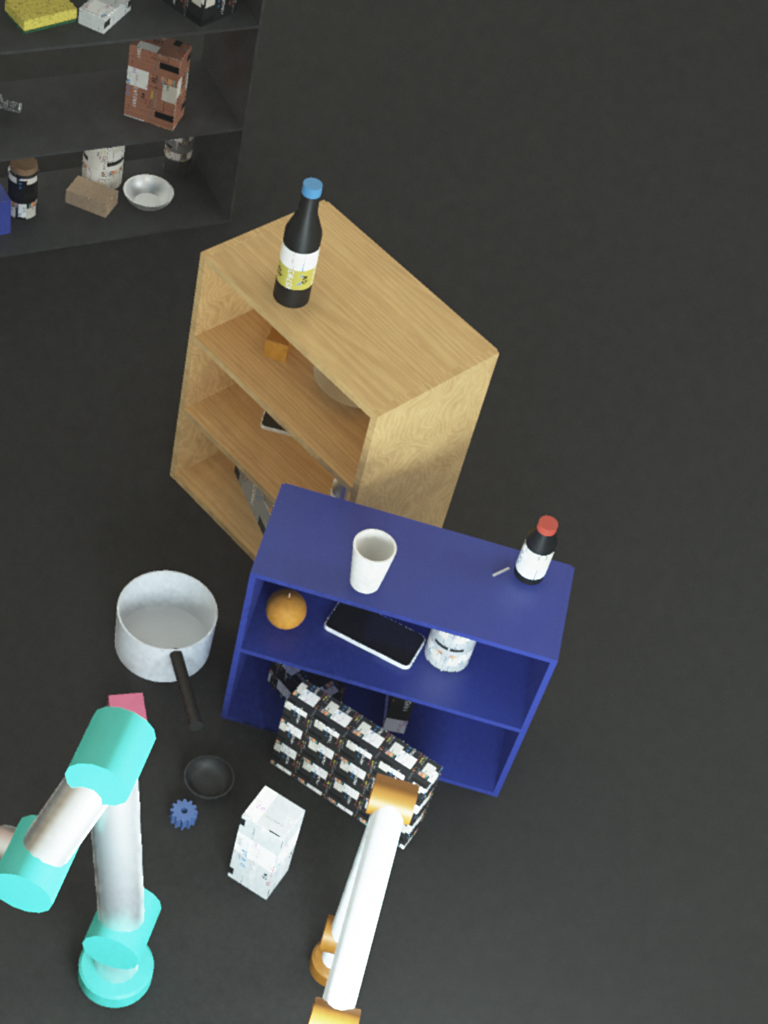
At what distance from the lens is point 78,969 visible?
2.53 meters

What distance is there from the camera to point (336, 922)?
2.51m

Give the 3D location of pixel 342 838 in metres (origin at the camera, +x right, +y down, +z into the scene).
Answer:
(-0.067, 0.531, 2.784)

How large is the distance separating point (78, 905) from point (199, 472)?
36.04 inches

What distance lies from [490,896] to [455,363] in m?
0.86

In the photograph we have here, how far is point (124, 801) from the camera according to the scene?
2.12m

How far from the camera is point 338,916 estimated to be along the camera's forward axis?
249.2 cm

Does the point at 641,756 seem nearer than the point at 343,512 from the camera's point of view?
No

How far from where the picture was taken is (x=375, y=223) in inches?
150.58

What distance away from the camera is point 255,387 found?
9.486 feet

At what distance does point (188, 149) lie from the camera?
147.59 inches

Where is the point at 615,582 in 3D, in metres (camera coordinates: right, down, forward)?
(0.441, 0.134, 3.258)

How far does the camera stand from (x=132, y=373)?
3.38 m

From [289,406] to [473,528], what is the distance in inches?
22.12

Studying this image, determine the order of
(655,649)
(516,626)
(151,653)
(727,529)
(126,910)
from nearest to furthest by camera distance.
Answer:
(126,910)
(516,626)
(151,653)
(655,649)
(727,529)

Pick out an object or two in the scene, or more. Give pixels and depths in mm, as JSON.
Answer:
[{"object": "phone", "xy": [375, 634], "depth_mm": 2802}]

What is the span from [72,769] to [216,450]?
4.067ft

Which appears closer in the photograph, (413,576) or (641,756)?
(413,576)
